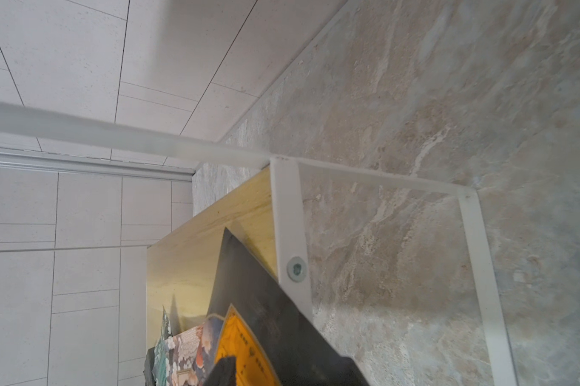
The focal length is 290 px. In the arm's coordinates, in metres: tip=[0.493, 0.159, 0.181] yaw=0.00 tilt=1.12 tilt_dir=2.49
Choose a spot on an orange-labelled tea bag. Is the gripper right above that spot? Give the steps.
Orange-labelled tea bag: pixel (247, 360)
Where the gripper would land: (285, 369)
Gap right in the picture ≈ -0.011 m
Gap up in the picture ≈ 0.001 m
Picture right, in the arm's axes = (cos(yaw), sin(yaw)) = (cos(0.00), sin(0.00)) = (1.000, 0.000)
Picture up, in the arm's axes = (-sin(yaw), cos(yaw)) = (0.000, 1.000)
Move = gap right × picture right + gap up × picture up = -0.011 × (1.000, 0.000) + 0.001 × (0.000, 1.000) = (-0.011, 0.001) m
New position = tip + move = (0.493, 0.159) + (-0.011, 0.001) = (0.482, 0.160) m
Length of the move = √((-0.011)² + 0.001²) = 0.011 m
Lined up (within 0.02 m)? 0.011 < 0.02, so yes
